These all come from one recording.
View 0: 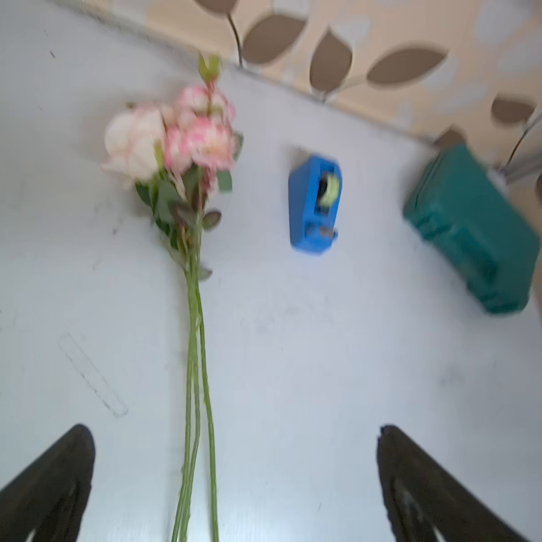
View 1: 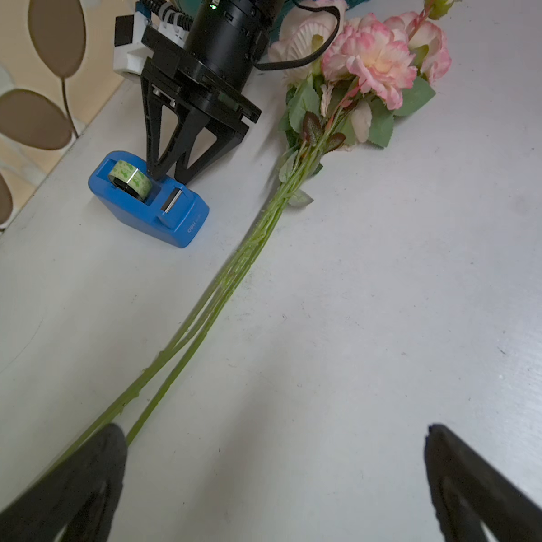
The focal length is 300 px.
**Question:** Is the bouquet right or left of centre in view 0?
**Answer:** left

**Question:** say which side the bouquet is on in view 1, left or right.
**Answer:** right

